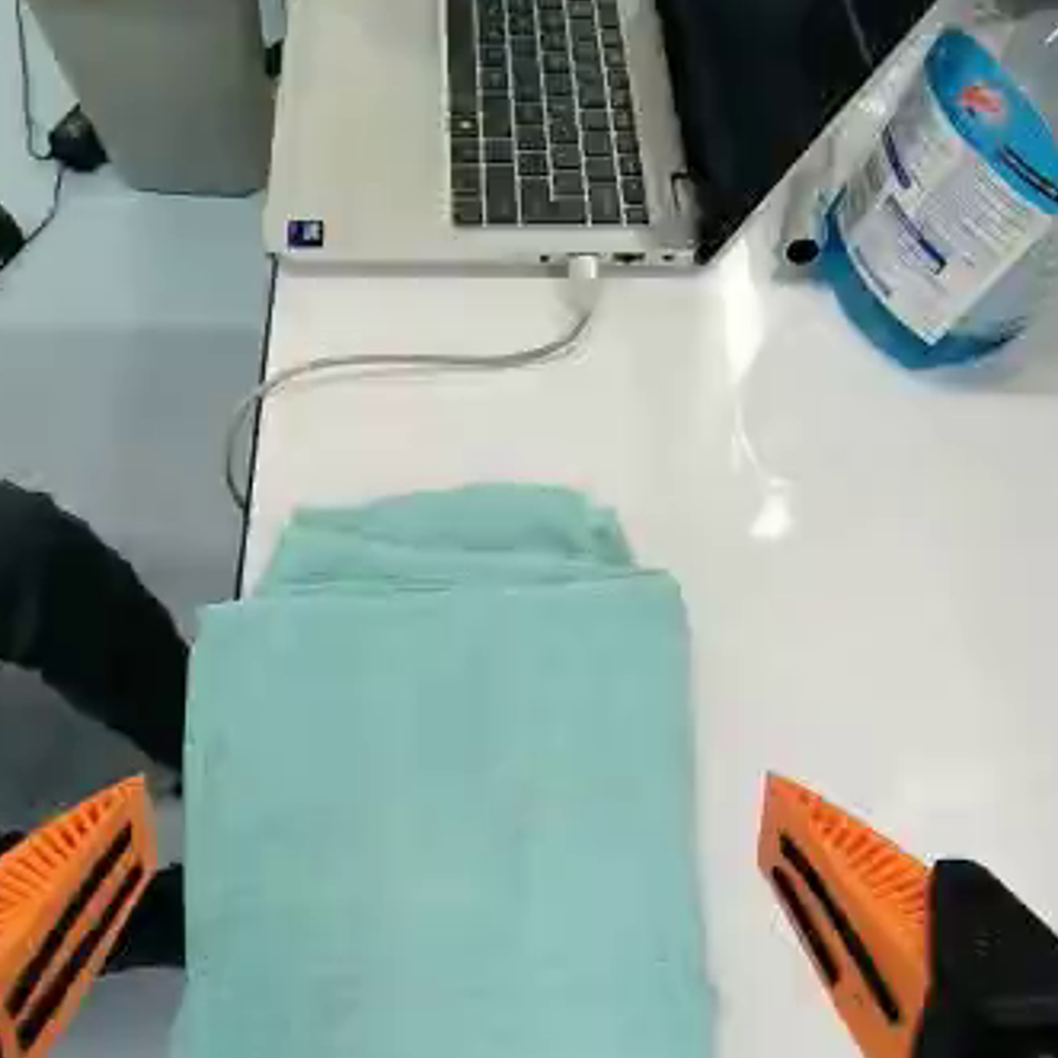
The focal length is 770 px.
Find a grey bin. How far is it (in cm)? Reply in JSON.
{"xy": [148, 33], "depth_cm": 115.5}
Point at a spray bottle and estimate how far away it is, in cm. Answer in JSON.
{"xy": [1005, 164], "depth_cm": 29.1}
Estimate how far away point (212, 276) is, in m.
1.387
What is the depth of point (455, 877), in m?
0.281
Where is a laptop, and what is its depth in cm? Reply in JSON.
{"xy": [493, 87], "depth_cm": 42.7}
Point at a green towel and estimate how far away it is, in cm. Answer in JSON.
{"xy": [449, 982], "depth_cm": 26.7}
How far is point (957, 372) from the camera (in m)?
0.378
